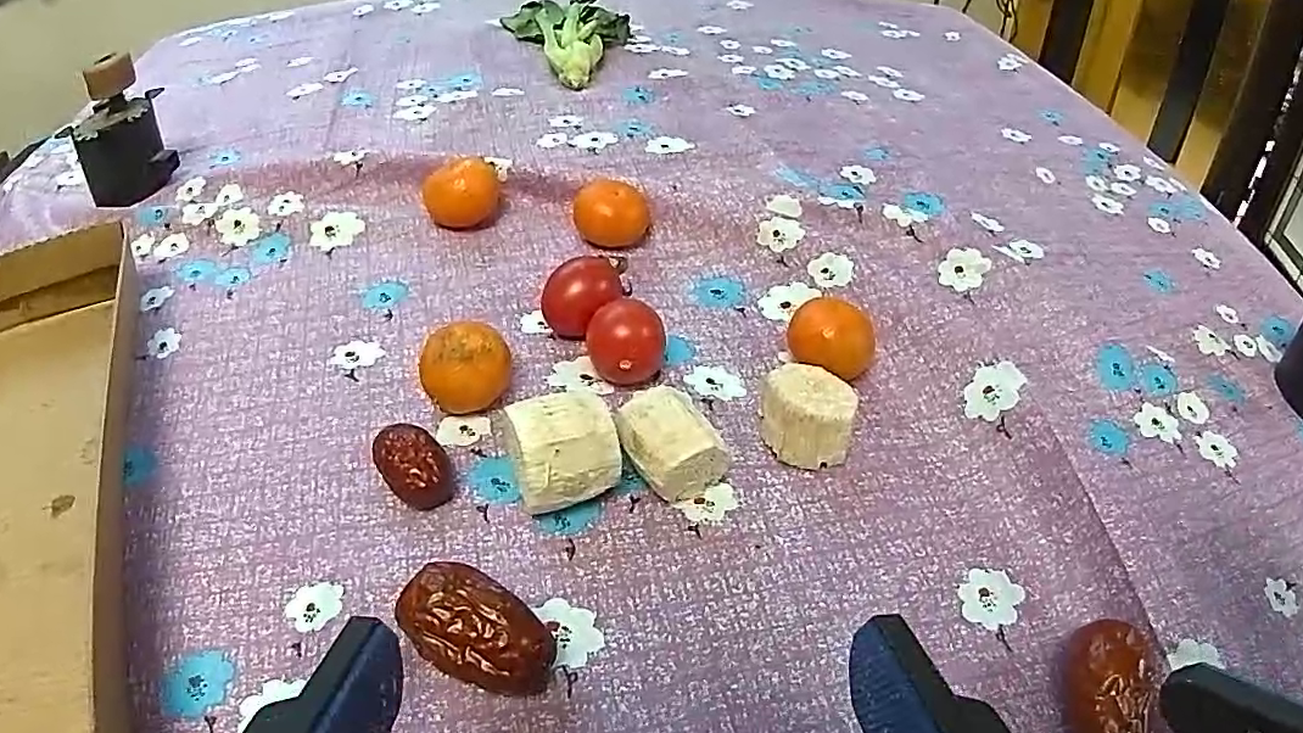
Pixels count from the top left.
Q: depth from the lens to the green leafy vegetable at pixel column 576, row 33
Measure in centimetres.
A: 50.1 cm
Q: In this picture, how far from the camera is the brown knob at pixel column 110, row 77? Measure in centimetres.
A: 33.8 cm
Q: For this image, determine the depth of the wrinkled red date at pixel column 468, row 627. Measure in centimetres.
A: 18.3 cm
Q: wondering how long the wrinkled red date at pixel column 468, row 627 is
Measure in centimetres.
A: 4.4 cm
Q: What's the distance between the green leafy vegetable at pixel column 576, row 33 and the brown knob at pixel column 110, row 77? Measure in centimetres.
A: 33.0 cm
